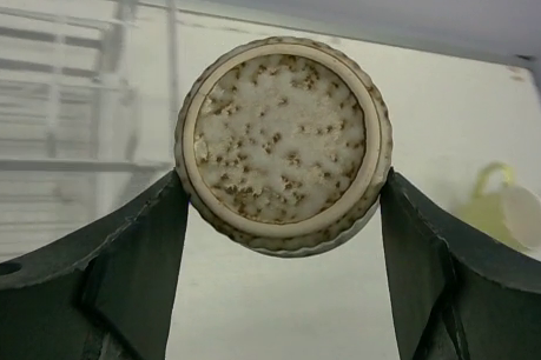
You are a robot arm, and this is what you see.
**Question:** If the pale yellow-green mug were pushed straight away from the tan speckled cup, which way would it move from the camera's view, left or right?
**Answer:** Right

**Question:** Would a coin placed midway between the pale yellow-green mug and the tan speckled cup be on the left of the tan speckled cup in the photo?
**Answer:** No

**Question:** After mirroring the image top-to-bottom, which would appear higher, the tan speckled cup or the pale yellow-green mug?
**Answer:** The pale yellow-green mug

